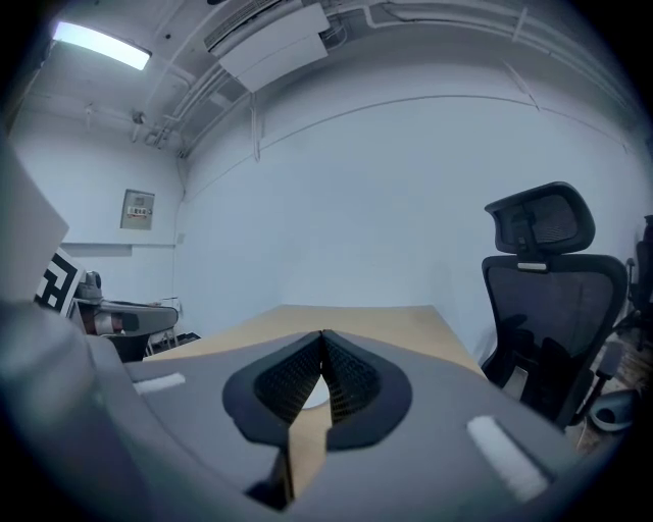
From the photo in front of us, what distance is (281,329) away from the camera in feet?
2.21

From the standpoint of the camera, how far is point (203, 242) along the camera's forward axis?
61.90 inches

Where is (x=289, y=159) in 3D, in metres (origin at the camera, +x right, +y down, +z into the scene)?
(-0.291, -0.794, 1.111)

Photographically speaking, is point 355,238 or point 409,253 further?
point 355,238

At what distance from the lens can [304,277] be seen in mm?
1020

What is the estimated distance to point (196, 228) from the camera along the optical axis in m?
1.67

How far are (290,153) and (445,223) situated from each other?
4.006ft

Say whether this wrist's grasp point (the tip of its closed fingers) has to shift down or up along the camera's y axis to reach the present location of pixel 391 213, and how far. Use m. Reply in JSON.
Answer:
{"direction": "up", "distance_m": 0.304}

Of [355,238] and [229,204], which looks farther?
[229,204]

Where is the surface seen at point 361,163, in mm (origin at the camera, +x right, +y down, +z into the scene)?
(233, -604, 889)

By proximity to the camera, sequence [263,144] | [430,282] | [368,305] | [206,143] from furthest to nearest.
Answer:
[206,143]
[263,144]
[368,305]
[430,282]

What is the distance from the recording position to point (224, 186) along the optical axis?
4.754ft

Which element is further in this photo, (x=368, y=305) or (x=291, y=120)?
(x=291, y=120)

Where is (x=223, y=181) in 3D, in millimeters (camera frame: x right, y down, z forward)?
(-1145, -857, 1463)

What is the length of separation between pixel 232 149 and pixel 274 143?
0.74 meters

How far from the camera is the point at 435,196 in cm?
72.3

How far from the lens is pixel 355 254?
35.25 inches

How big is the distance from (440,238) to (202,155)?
3.10m

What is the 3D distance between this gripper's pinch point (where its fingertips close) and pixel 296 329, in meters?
0.63

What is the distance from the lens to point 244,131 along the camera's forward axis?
4.551 feet

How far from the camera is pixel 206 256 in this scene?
5.027 ft

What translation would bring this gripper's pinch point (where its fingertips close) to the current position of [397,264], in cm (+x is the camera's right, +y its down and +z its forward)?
(40.3, -1.5, 69.7)

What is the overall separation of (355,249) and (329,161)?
2.114 ft

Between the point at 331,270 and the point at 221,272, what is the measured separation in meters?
1.17

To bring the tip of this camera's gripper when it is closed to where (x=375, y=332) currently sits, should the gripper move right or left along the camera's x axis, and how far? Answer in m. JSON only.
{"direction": "right", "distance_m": 0.205}

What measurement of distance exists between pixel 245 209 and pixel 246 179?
1.026 feet

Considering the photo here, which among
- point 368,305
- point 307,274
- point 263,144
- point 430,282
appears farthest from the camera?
point 263,144
